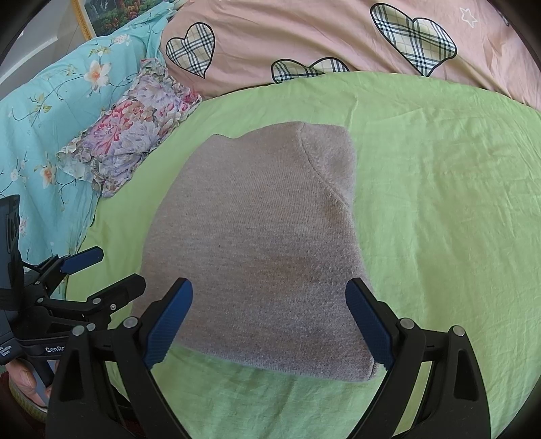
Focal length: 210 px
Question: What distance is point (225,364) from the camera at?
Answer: 14.5 cm

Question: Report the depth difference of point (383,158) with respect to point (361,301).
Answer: 15.4 cm

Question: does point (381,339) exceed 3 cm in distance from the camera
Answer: yes

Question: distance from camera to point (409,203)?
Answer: 19.5 cm

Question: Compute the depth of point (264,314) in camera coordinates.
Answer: 13.5 cm

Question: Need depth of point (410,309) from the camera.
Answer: 13.5 cm

